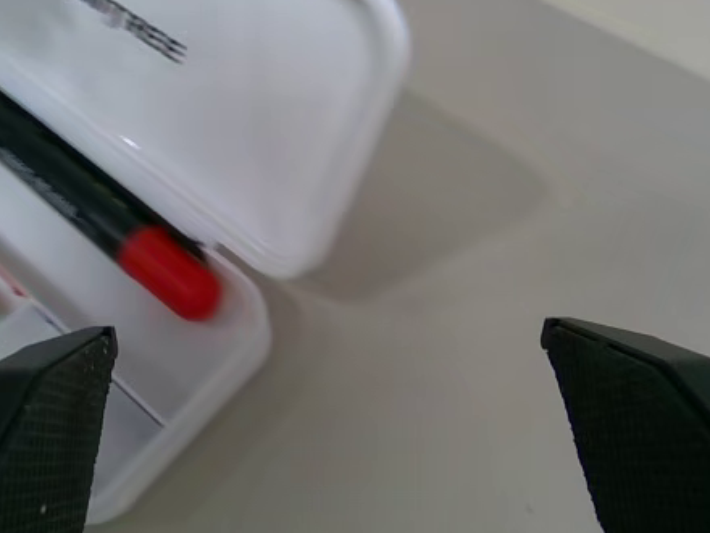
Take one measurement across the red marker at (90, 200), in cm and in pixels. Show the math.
Actual span ≈ 1.7 cm
Edge pixels: (71, 223), (104, 186)
Span in pixels = √((104 − 71)² + (223 − 186)²) = 50 px
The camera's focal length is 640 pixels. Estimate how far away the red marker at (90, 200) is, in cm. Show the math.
Depth = focal length × actual span ÷ span in pixels = 640 × 1.7 ÷ 50 = 21.8 cm
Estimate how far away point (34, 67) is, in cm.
22.8
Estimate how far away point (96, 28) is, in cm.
20.2
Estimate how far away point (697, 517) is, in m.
0.07
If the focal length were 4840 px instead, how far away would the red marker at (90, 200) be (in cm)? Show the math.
Depth = focal length × actual span ÷ span in pixels = 4840 × 1.7 ÷ 50 = 164.6 cm
